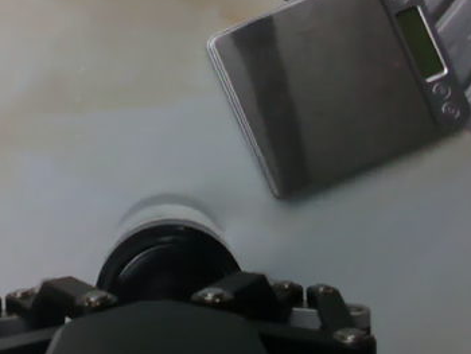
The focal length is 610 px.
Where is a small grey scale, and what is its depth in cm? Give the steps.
Position in the image: (337, 72)
Endpoints: (240, 125), (437, 39)
Span in the image = sqrt((437 - 240)^2 + (125 - 39)^2) = 215 px
True span: about 12.5 cm
Distance from the camera = focal length * true span / span in the image = 610 * 12.5 / 215 = 35.5 cm
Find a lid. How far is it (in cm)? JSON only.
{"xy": [164, 261], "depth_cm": 24.9}
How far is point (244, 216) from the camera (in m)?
0.36
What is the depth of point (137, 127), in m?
0.36
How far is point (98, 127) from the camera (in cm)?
36.2
